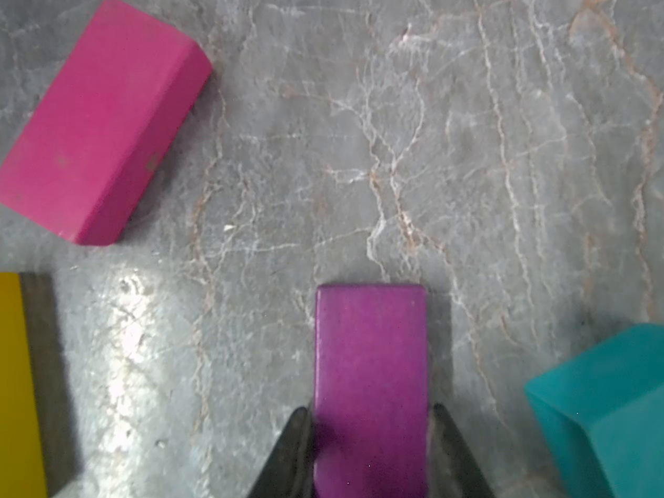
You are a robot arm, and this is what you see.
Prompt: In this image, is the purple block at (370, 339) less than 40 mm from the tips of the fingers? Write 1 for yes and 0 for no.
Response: 1

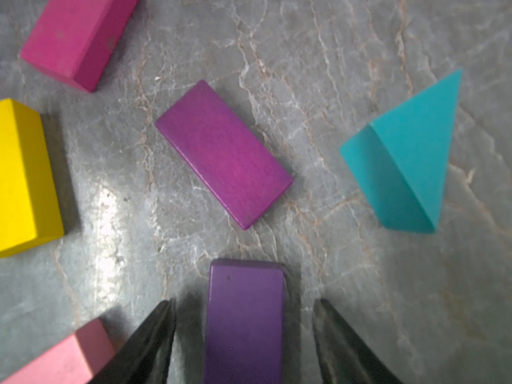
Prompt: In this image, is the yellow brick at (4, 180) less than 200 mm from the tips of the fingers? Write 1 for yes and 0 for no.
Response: 1

